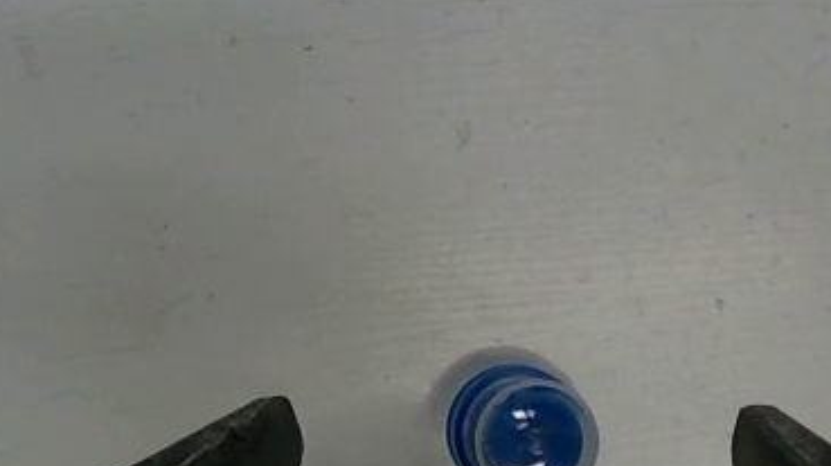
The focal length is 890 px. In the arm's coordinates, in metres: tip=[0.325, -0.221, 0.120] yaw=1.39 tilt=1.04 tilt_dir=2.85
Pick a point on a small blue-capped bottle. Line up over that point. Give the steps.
Small blue-capped bottle: pixel (521, 431)
Where the gripper would land: (512, 422)
Offset right in the picture ≈ -0.003 m
Offset up in the picture ≈ -0.003 m
Picture right, in the arm's axes = (cos(yaw), sin(yaw)) = (cos(1.39), sin(1.39)) = (0.180, 0.984)
Picture up, in the arm's axes = (-sin(yaw), cos(yaw)) = (-0.984, 0.180)
Move = offset right * picture right + offset up * picture up = -0.003 * (0.180, 0.984) + (-0.003) * (-0.984, 0.180) = (0.002, -0.003) m
Goal = tip + move = (0.325, -0.221) + (0.002, -0.003) = (0.327, -0.224) m
Distance to move = sqrt(0.002^2 + (-0.003)^2) = 0.004 m
Lined up before moving (within 0.02 m)? 0.004 < 0.02, so yes
